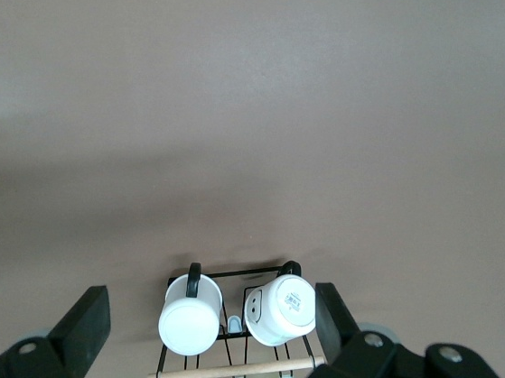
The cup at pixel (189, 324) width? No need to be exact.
8 cm.

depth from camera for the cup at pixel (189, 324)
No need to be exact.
48 cm.

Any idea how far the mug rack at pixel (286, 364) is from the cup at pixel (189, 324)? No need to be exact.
15 cm.

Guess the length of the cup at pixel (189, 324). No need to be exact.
12 cm.

